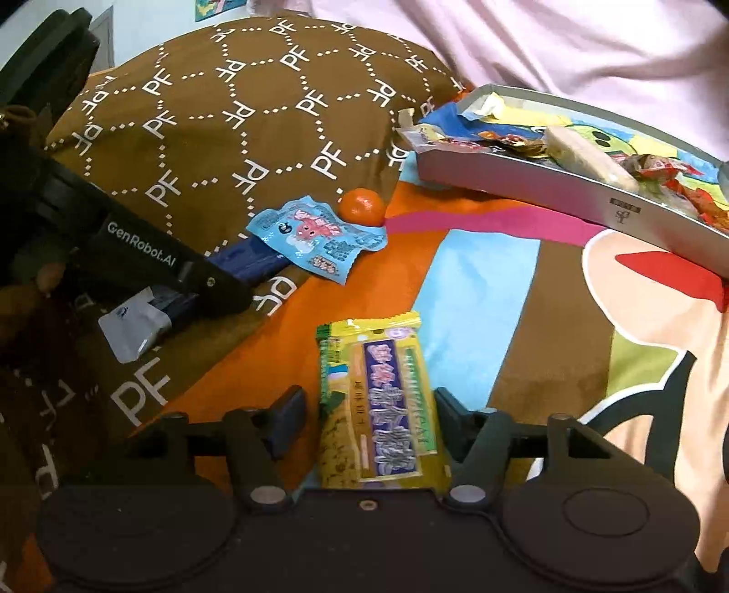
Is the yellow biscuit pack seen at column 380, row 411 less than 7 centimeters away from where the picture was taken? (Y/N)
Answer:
N
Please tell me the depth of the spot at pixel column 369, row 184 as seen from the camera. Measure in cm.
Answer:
Around 29 centimeters.
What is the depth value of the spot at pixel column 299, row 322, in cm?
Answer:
Roughly 19 centimeters.
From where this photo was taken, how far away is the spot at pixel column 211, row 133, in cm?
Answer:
I'd say 26 centimeters.
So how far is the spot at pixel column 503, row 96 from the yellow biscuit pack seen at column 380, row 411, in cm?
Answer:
It's about 44 centimeters.
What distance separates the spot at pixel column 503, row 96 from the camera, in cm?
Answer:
Maybe 36 centimeters.
